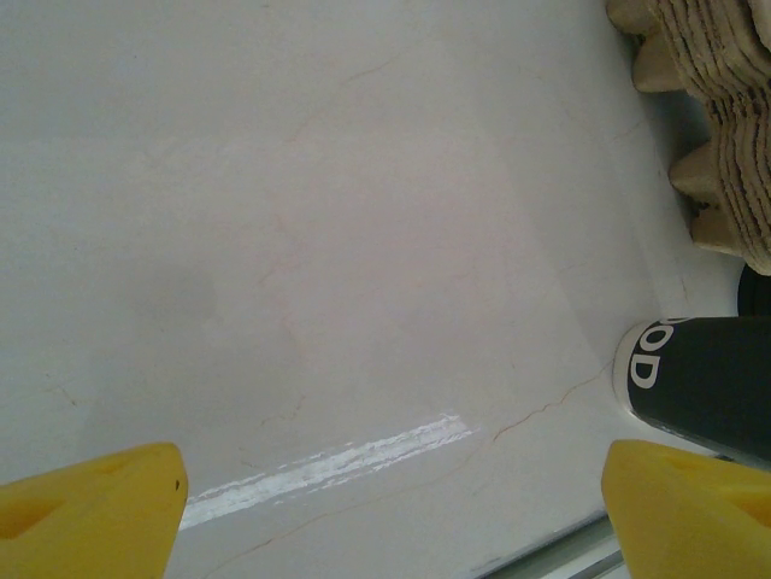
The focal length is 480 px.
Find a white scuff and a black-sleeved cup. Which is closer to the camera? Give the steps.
White scuff: pixel (319, 471), depth ≈ 20.8 cm
Black-sleeved cup: pixel (692, 376), depth ≈ 23.4 cm
Compare the depths: 20.8 < 23.4
Closer: white scuff
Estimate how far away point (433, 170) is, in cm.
23.3
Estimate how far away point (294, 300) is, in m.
0.20
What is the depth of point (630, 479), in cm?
8.4
